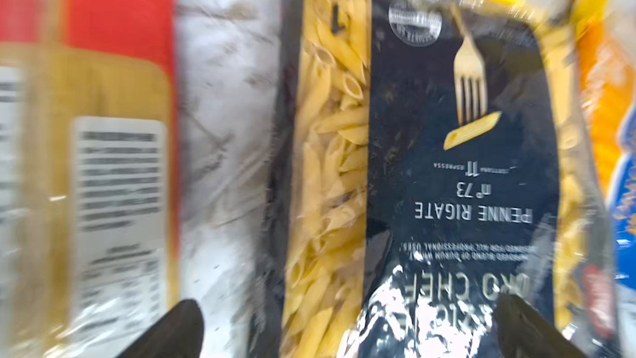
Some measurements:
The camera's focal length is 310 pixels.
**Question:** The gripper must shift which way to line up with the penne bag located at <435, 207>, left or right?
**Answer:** right

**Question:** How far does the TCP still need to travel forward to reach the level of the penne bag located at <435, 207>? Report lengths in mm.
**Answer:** 63

